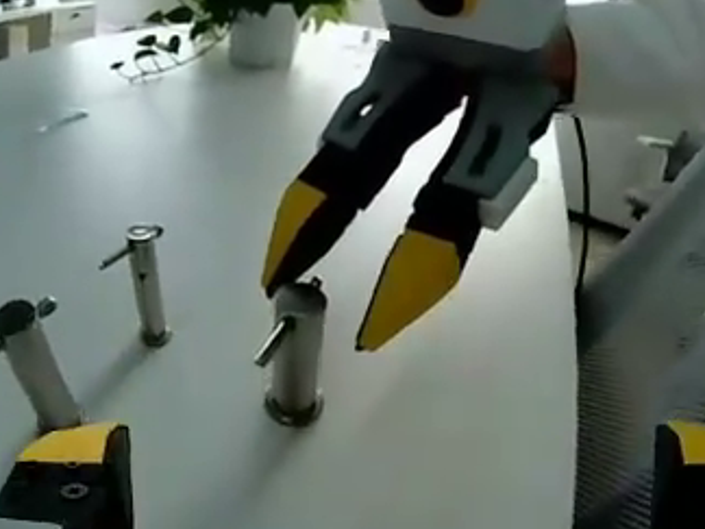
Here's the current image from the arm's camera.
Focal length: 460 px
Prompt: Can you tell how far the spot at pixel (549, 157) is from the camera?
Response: approx. 59.5 centimetres

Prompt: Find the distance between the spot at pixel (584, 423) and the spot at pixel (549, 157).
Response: approx. 45.6 centimetres

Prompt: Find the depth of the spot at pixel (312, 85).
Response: approx. 72.1 centimetres

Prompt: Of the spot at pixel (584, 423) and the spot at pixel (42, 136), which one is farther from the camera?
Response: the spot at pixel (42, 136)

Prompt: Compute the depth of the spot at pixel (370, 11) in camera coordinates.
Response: approx. 223.6 centimetres

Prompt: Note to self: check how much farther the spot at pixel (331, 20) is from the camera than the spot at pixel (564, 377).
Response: approx. 60.5 centimetres

